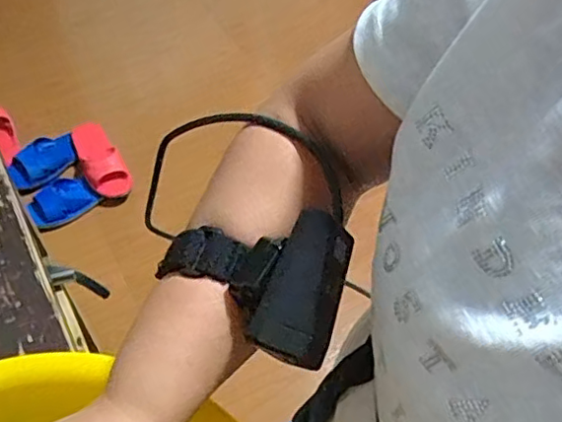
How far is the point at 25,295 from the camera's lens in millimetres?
473

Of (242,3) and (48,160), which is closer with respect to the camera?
(48,160)

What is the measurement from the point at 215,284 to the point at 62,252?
45.45 inches

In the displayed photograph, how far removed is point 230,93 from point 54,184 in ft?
2.065

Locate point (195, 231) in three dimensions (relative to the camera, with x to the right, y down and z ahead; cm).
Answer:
(-4.3, 1.0, 30.3)

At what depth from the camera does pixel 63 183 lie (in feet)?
4.763

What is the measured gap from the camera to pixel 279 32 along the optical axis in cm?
188.0

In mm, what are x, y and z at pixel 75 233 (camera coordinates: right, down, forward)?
(-476, 51, 1383)

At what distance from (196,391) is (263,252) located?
0.071m

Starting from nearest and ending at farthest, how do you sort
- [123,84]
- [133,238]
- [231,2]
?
[133,238], [123,84], [231,2]

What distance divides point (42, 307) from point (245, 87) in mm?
1466

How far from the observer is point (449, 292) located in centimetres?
21.6

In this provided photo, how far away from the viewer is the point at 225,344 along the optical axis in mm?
283

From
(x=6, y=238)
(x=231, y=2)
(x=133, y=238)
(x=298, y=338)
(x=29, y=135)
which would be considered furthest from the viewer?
(x=231, y=2)

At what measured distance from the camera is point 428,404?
22.4 centimetres

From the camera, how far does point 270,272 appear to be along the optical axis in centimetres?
28.0

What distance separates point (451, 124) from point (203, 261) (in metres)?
0.135

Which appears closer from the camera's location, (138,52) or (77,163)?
(77,163)

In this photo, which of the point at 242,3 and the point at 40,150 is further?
the point at 242,3

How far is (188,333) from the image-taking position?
277 millimetres

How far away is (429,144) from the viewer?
0.774 feet

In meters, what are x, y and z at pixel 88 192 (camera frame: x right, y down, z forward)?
(-0.469, -0.044, 1.455)

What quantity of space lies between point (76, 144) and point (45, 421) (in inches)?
46.73
